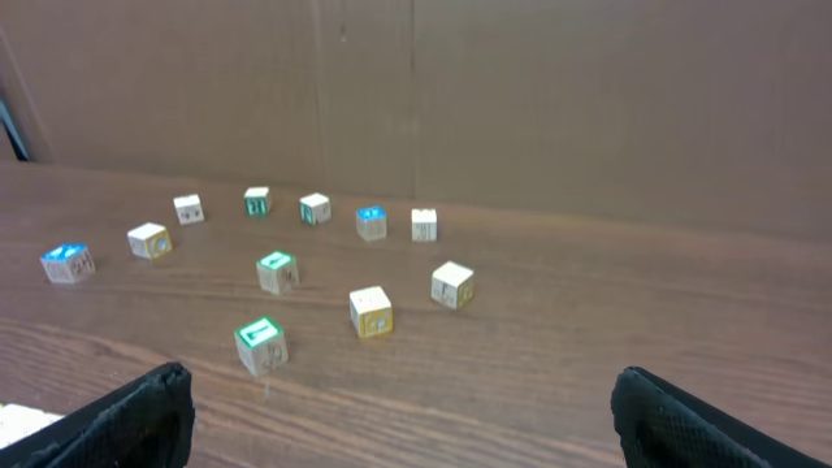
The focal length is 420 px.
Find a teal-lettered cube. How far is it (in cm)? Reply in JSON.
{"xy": [258, 337], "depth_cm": 32.8}
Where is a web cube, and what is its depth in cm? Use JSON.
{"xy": [68, 264], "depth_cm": 43.7}
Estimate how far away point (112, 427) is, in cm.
6.8
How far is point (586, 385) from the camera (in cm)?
32.2
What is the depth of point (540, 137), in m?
0.561
